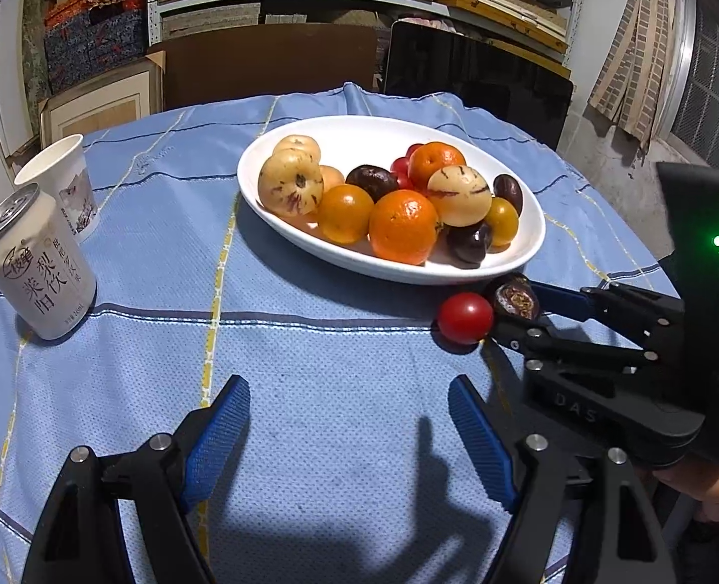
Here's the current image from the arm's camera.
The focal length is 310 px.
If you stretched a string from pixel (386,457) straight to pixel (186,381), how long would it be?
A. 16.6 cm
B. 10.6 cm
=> B
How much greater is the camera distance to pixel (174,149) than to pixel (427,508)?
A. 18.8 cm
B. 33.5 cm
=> A
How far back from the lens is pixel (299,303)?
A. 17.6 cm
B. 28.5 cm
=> A
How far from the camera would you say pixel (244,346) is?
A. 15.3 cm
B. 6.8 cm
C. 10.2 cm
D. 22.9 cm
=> A
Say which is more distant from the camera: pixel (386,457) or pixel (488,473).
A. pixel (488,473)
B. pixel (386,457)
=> B
